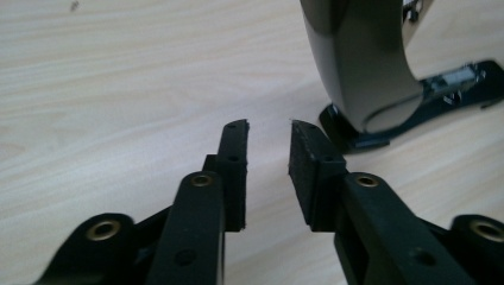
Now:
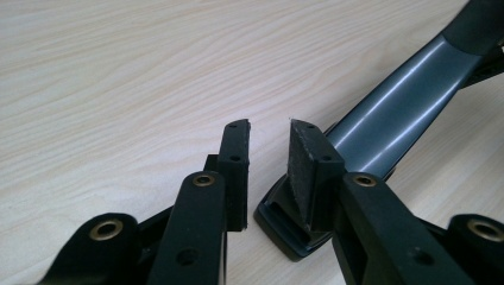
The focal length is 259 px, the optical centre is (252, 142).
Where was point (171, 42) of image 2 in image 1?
out of view
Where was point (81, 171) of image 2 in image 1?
[194, 65]
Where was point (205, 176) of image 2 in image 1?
on the gripper
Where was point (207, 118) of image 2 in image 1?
[291, 47]
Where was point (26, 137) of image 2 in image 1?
[154, 34]
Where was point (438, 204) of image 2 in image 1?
[475, 150]
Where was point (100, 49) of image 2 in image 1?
out of view
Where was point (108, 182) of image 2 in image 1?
[214, 77]
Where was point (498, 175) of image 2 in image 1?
out of view
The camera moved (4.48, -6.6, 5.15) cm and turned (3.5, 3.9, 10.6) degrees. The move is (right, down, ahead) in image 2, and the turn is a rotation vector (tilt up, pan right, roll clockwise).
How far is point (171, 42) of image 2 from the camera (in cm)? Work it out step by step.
Match in image 1: out of view, so can't triangulate
Depth ≈ 27.0 cm
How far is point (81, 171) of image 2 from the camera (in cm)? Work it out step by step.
Match in image 1: (194, 65)
Lens distortion: small
Without the rotation = (194, 65) rotated by (-3.5, -3.9, -10.6) degrees = (164, 94)
Shift in x = 164 − 81 = 83 px
Pixels from centre = 164 − 252 = -88 px
Depth = (focal length × move right − pixels from centre × move ahead) ÷ shift = (259 × 4.48 − (-88) × 5.15) ÷ 83 = (1160.32 − (-453.2)) ÷ 83 = 1613.52 ÷ 83 = 19.4 cm
